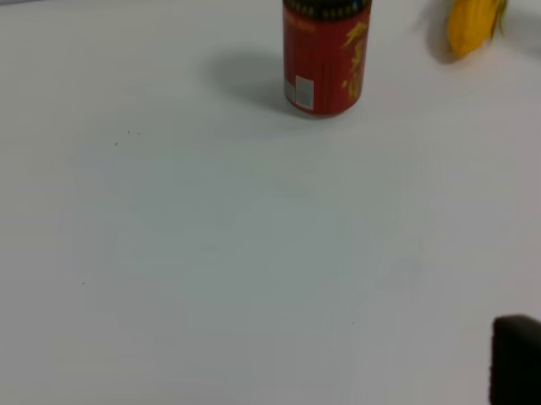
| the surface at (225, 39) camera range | 0.572m |
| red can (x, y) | (325, 34) |
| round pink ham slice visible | False |
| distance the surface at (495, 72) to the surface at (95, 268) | 0.361m |
